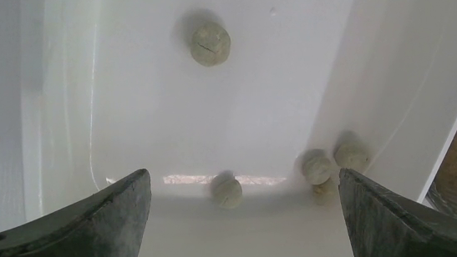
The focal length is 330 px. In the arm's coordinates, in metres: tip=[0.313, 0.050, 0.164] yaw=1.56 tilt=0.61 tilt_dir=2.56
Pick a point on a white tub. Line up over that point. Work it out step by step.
White tub: pixel (364, 35)
Where the gripper would land: (183, 99)
Offset right in the picture ≈ 0.185 m
Offset up in the picture ≈ 0.048 m
Picture right, in the arm's axes = (cos(yaw), sin(yaw)) = (cos(1.56), sin(1.56)) = (0.011, 1.000)
Picture up, in the arm's axes = (-sin(yaw), cos(yaw)) = (-1.000, 0.011)
Move = offset right × picture right + offset up × picture up = 0.185 × (0.011, 1.000) + 0.048 × (-1.000, 0.011) = (-0.046, 0.186) m
Goal = tip + move = (0.313, 0.050) + (-0.046, 0.186) = (0.267, 0.236) m
Length of the move = √((-0.046)² + 0.186²) = 0.192 m
Lined up already (within 0.02 m)? 0.192 ≥ 0.02, so no
